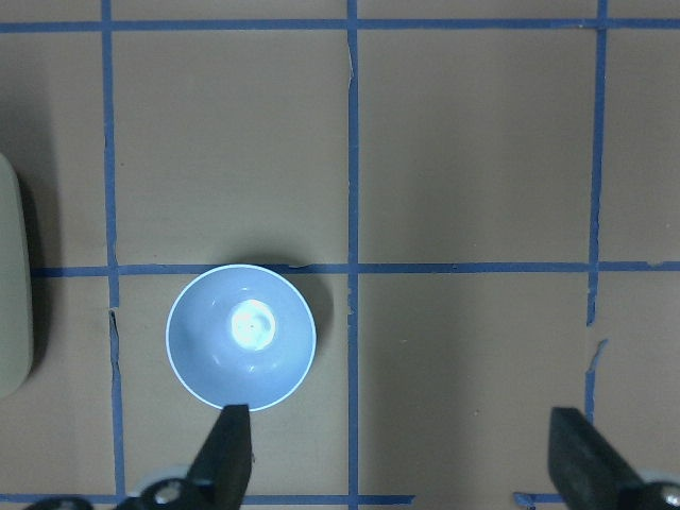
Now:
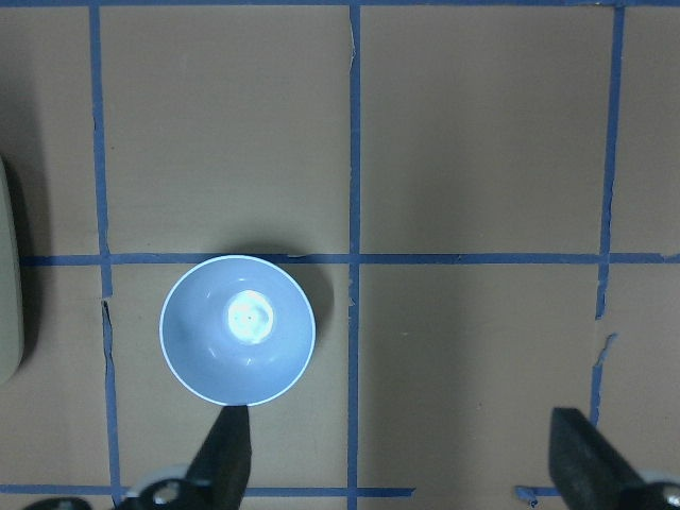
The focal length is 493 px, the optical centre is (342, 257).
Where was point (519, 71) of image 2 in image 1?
[507, 90]
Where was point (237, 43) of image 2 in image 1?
[241, 65]
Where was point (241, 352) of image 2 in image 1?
[244, 359]
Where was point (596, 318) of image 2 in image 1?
[587, 324]
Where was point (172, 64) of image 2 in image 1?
[180, 85]
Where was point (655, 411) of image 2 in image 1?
[648, 416]
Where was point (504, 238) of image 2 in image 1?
[497, 248]
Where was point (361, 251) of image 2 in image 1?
[360, 261]
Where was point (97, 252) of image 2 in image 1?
[105, 263]
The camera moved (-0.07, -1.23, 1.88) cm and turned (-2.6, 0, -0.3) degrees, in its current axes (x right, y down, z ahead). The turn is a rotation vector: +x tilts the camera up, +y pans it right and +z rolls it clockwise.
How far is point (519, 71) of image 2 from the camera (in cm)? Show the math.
Match in image 1: (507, 90)
Lens distortion: small
With the camera's turn undone = (507, 90) rotated by (2.6, 0, 0.3) degrees = (511, 66)
Parallax in x = 511 - 519 = -8 px, too small to triangulate
Estimated depth ≈ 46.2 cm
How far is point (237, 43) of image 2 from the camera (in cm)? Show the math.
Match in image 1: (241, 65)
Lens distortion: small
With the camera's turn undone = (241, 65) rotated by (2.6, 0, 0.3) degrees = (240, 38)
Parallax in y = 38 - 43 = -5 px, too small to triangulate
Estimated depth ≈ 46.2 cm
